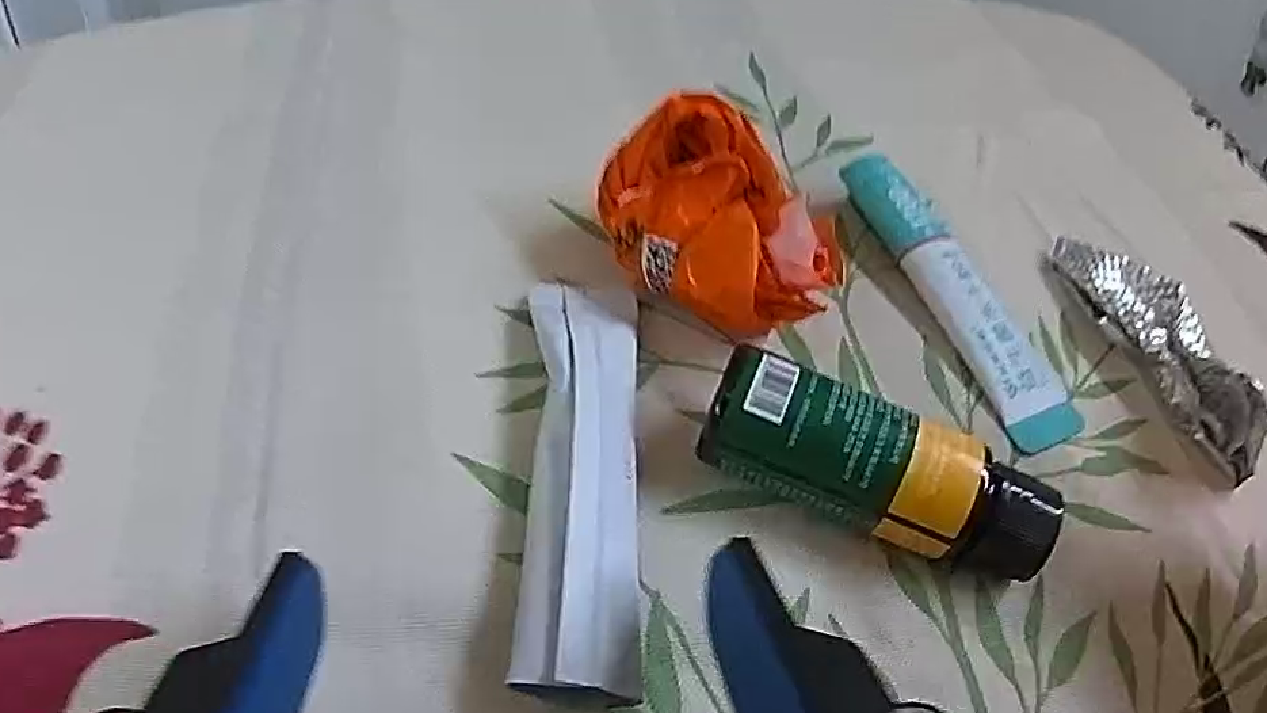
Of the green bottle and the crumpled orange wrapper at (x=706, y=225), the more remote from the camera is the crumpled orange wrapper.
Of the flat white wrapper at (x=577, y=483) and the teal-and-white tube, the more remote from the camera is the teal-and-white tube.
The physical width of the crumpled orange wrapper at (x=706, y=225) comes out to 4.1cm.
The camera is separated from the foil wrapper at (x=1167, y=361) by 15.8cm.
